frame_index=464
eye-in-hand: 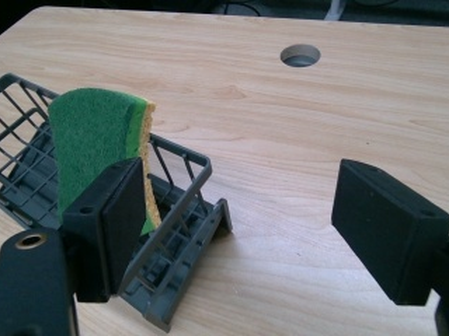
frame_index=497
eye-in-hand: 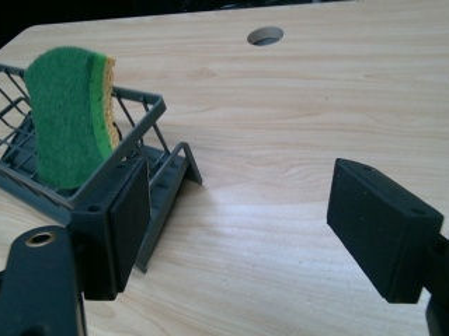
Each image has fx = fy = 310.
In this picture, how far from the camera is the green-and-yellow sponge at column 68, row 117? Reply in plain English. Estimated at 208 mm.
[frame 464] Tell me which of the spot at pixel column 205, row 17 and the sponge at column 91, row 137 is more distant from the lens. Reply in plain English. The more distant is the spot at pixel column 205, row 17.
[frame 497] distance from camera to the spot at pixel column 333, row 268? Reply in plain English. 213 mm, roughly.
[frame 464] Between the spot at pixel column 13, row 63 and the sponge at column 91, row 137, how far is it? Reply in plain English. roughly 422 mm
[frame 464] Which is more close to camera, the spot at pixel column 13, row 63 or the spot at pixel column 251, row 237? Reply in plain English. The nearer one is the spot at pixel column 251, row 237.
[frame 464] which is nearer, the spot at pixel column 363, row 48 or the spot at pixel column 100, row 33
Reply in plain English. The spot at pixel column 363, row 48 is the nearer one.
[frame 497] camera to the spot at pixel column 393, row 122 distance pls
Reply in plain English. Estimated at 282 mm.
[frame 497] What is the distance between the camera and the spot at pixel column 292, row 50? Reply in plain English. Depth: 384 mm.
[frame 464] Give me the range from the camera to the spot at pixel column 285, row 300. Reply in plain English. 225 mm or so.
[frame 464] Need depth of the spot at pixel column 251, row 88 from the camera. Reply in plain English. The spot at pixel column 251, row 88 sits about 366 mm away.
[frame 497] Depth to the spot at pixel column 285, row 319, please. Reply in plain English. Around 199 mm.
